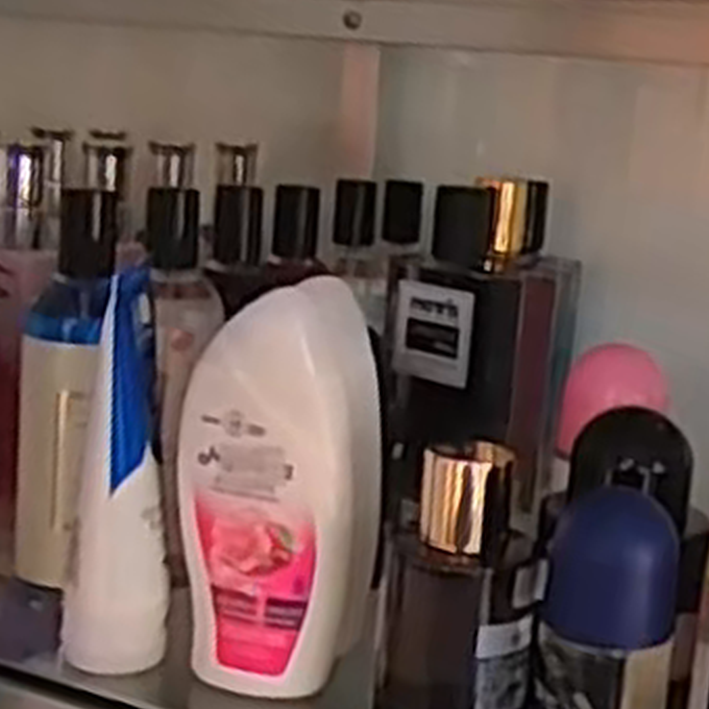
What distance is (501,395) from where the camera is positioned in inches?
22.90

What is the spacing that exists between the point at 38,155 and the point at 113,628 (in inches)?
8.44

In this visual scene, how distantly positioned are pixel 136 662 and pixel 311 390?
4.33 inches

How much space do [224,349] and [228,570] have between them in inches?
2.73

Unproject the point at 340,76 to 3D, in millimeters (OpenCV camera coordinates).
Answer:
(-6, -140, 696)

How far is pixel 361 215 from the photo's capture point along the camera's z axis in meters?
0.625

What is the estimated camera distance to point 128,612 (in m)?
0.447

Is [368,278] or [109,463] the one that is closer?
[109,463]

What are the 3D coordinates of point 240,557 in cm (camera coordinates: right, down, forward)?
(-3.5, 6.3, 43.1)

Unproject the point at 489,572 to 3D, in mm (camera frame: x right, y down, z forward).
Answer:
(40, 64, 403)

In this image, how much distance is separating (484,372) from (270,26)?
0.221m

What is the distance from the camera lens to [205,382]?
0.430m

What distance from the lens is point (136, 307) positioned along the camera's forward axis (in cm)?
44.1

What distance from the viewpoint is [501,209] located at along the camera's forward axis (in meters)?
0.597

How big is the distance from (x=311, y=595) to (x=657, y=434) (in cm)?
11.9

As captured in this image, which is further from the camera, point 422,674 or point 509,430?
point 509,430

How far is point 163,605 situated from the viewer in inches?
17.88

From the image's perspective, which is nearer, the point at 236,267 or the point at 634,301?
the point at 236,267

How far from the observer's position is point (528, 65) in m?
0.719

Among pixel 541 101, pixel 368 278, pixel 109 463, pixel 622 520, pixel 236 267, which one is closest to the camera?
pixel 622 520

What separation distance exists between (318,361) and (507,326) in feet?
0.573

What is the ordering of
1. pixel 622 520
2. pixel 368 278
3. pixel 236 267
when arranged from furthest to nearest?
pixel 368 278 → pixel 236 267 → pixel 622 520

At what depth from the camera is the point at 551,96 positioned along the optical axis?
28.92 inches
